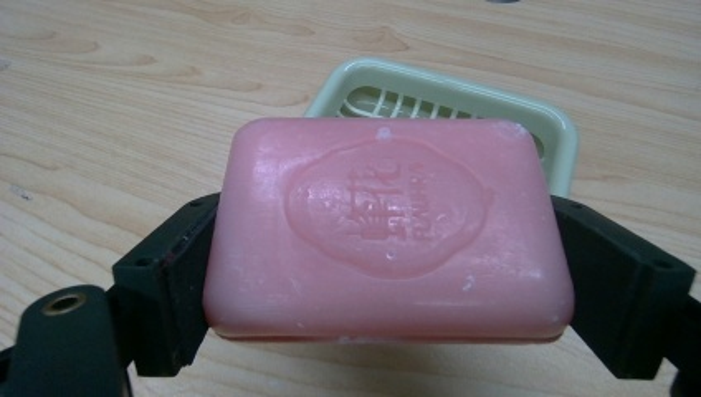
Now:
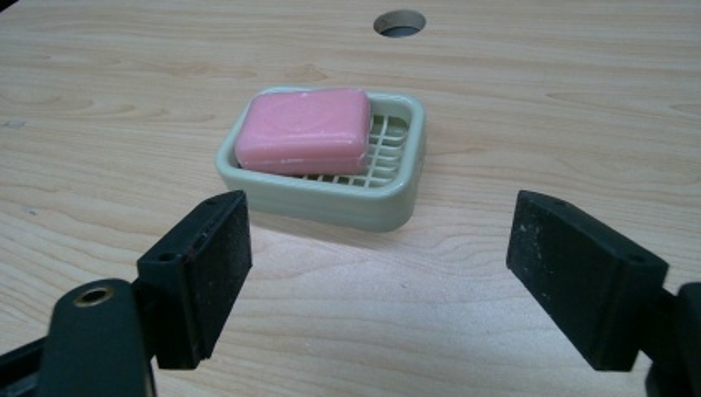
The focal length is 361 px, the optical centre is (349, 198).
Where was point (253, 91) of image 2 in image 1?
[312, 56]
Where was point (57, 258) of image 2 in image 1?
[61, 269]
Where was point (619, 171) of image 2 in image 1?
out of view
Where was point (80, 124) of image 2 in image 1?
[83, 76]
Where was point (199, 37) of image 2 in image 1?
out of view
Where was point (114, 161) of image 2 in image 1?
[132, 135]
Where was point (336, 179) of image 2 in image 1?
hidden
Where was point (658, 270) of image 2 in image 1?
on the gripper
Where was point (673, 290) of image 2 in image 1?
out of view
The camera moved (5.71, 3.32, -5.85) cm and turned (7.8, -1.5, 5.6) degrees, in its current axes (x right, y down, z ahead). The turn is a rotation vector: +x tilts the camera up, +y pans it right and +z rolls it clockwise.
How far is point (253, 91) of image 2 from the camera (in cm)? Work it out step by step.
Match in image 1: (312, 56)
Lens distortion: small
Without the rotation = (312, 56) rotated by (-7.8, 1.5, -5.6) degrees = (312, 114)
Shift in x = 312 - 253 = 59 px
Pixels from centre = 312 - 349 = -37 px
Depth = (focal length * move right - pixels from centre * move ahead) / shift = (361 * 5.71 - (-37) * (-5.85)) / 59 = (2061.31 - 216.45) / 59 = 1844.86 / 59 = 31.3 cm
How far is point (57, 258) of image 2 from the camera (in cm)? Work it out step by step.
Match in image 1: (61, 269)
Lens distortion: small
Without the rotation = (61, 269) rotated by (-7.8, 1.5, -5.6) degrees = (75, 348)
Shift in y = 348 - 258 = 90 px
Pixels from centre = 348 - 198 = 150 px
Depth = (focal length * move down - pixels from centre * move ahead) / shift = (361 * 3.32 - 150 * (-5.85)) / 90 = (1198.52 - (-877.5)) / 90 = 2076.02 / 90 = 23.1 cm
